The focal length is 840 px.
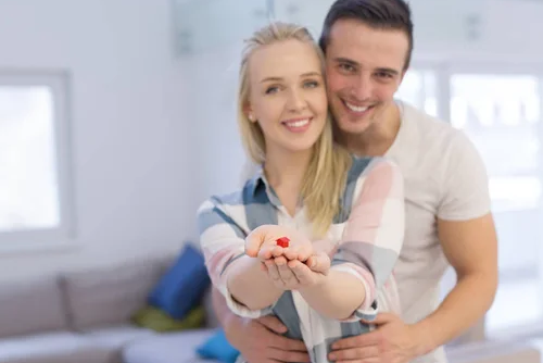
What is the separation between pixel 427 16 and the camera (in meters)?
5.30

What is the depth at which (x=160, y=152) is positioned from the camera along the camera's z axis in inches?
240

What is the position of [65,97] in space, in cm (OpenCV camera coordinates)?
(-141, -58, 582)

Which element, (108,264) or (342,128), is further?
(108,264)

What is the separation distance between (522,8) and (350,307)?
5177 mm

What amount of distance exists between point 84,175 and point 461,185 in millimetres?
4446

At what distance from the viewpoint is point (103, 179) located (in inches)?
231

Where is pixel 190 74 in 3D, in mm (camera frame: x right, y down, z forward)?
(-585, -773, 6117)

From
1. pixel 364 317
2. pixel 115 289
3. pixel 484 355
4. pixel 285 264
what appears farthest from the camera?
pixel 115 289

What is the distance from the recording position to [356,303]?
4.44ft

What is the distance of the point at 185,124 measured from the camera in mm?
6165

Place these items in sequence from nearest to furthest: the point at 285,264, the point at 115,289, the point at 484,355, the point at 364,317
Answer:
the point at 285,264, the point at 364,317, the point at 484,355, the point at 115,289

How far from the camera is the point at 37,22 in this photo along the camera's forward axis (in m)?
5.62

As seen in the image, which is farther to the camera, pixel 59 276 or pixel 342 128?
pixel 59 276

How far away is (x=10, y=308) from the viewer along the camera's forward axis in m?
5.23

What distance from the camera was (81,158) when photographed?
19.0 ft

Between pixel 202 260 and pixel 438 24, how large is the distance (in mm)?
2108

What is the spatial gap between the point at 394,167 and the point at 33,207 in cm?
468

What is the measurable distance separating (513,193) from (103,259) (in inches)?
123

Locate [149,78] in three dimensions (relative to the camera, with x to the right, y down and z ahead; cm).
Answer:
(-87, -73, 602)

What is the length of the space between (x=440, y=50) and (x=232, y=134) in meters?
1.51

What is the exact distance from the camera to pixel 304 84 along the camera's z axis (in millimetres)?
1547
